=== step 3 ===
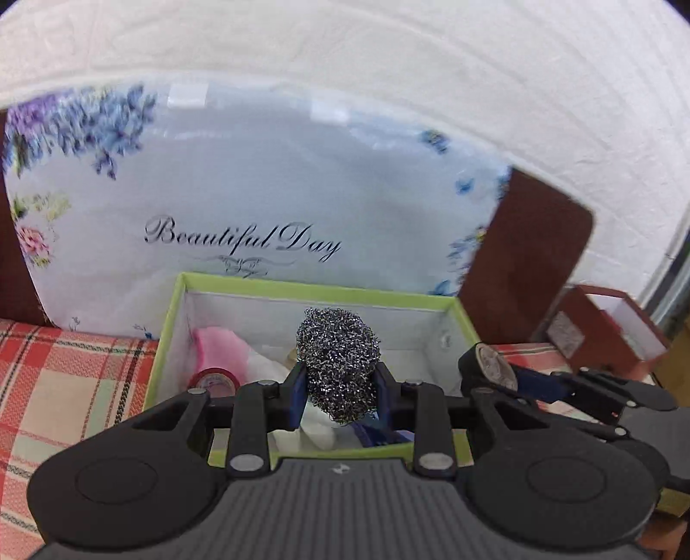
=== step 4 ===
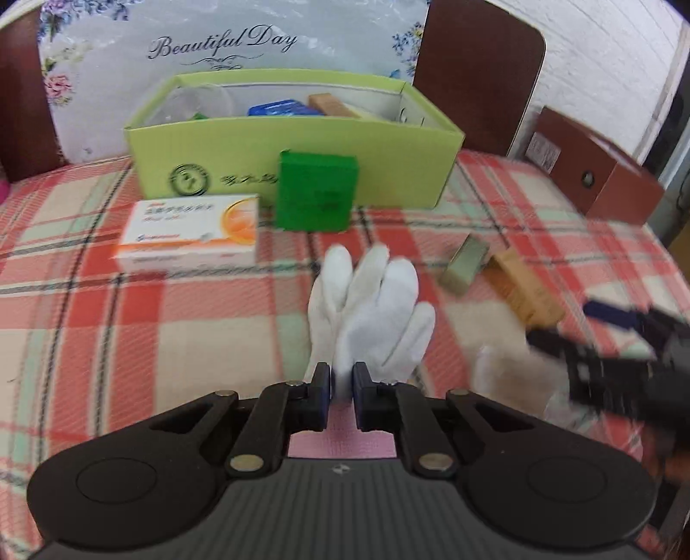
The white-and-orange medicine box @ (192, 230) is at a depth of 21.6 cm.
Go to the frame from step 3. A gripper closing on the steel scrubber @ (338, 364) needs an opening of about 3.2 cm.
